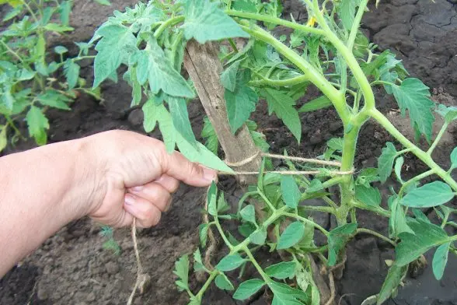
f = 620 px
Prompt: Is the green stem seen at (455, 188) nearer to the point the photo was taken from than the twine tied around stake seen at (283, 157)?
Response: Yes

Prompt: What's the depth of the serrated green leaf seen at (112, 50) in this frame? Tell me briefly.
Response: Maybe 54.2 cm.

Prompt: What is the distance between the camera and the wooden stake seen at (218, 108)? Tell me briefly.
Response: 68.4 cm or so.

